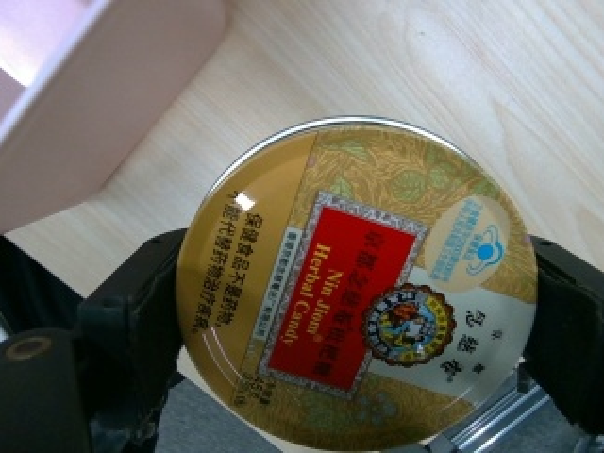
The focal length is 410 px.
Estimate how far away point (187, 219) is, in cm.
24.8
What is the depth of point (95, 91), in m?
0.136
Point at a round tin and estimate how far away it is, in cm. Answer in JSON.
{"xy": [355, 295], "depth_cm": 7.0}
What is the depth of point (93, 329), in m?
0.062
